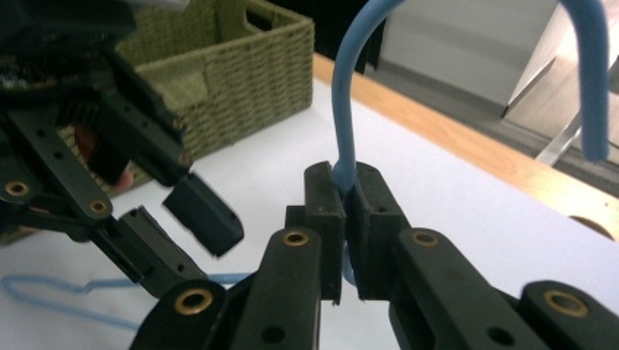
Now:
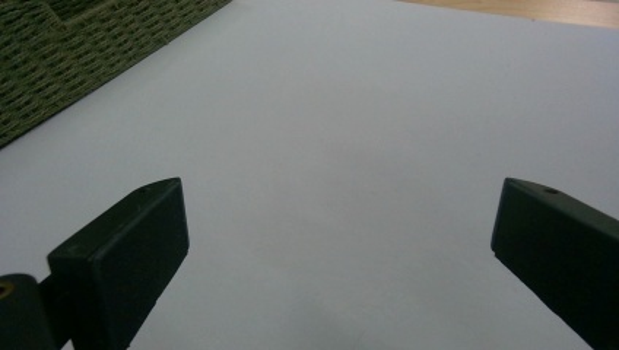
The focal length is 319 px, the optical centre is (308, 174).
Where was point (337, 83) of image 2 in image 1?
hidden
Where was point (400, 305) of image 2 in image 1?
out of view
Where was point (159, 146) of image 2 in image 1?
hidden
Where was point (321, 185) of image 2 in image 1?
out of view
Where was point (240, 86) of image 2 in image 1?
hidden
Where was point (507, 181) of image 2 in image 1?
on the gripper
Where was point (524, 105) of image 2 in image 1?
out of view
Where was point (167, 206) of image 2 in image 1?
on the gripper
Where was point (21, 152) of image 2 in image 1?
[39, 252]
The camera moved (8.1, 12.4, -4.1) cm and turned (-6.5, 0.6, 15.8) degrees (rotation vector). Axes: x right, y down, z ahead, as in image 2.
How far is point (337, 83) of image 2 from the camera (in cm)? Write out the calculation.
Match in image 1: hidden, so can't triangulate
Estimated depth ≈ 31.9 cm
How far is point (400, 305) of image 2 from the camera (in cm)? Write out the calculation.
Match in image 1: out of view, so can't triangulate
Estimated depth ≈ 18.3 cm
